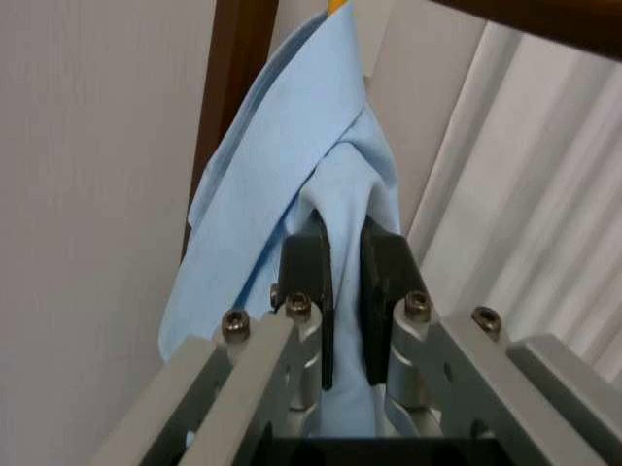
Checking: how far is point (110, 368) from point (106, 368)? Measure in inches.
0.2 in
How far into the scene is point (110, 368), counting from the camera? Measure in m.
0.432 m
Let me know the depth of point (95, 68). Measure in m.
0.309 m
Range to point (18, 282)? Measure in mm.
332 mm
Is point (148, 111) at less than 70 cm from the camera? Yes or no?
yes
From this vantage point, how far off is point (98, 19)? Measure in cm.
29.9 cm
